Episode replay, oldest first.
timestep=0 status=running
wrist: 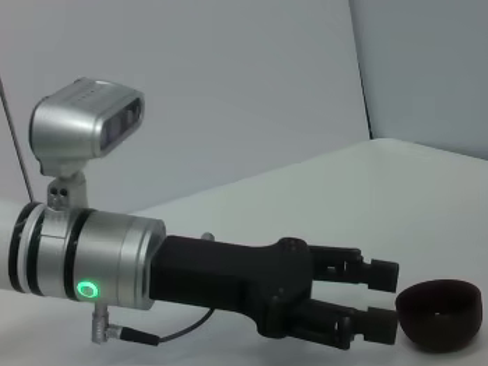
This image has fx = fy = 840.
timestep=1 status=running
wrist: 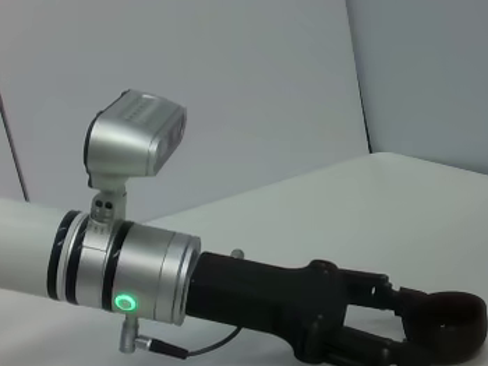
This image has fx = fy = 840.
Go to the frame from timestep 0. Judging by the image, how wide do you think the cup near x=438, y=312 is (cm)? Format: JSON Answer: {"answer_cm": 4.8}
